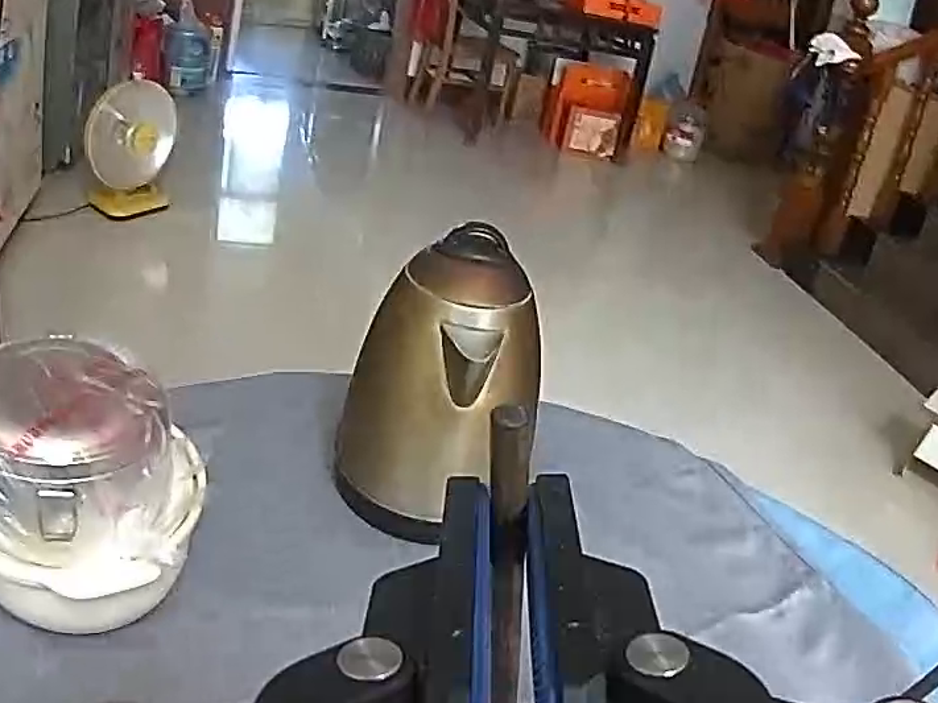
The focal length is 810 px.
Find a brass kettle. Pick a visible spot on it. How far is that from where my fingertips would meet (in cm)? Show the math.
Where the fingertips would meet: pixel (489, 502), depth: about 13.1 cm
Brass kettle: pixel (454, 334), depth: about 54.8 cm
Ahead = object depth - fingertip depth = 54.8 - 13.1 = 41.7 cm
Right of the fingertips: about -2.5 cm
Down from the fingertips: about -0.6 cm
Distance = sqrt(ahead^2 + right^2 + down^2) = sqrt(41.7^2 + (-2.5)^2 + (-0.6)^2) = 41.8 cm
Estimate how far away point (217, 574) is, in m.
0.521
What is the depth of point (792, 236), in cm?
325.4
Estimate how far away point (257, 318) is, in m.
2.030
